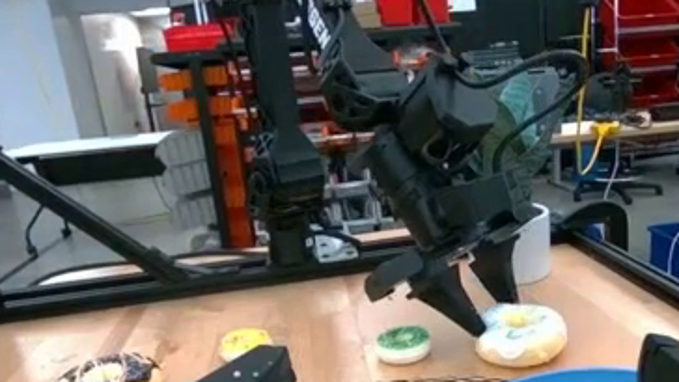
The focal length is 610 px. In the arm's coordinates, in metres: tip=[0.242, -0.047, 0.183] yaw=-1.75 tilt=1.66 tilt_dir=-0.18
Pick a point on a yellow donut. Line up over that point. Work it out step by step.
Yellow donut: pixel (523, 340)
Where the gripper would land: below the picture
Gap right in the picture ≈ 0.064 m
Gap up in the picture ≈ 0.355 m
Picture right, in the arm's axes = (cos(yaw), sin(yaw)) = (cos(-1.75), sin(-1.75)) = (-0.178, -0.984)
Picture up, in the arm's axes = (-sin(yaw), cos(yaw)) = (0.984, -0.178)
Move = gap right × picture right + gap up × picture up = 0.064 × (-0.178, -0.984) + 0.355 × (0.984, -0.178) = (0.338, -0.126) m
Target = tip + move = (0.242, -0.047) + (0.338, -0.126) = (0.580, -0.173) m
Distance to move = √(0.338² + (-0.126)²) = 0.361 m
Lined up to begin with (within 0.02 m)? 0.361 ≥ 0.02, so no
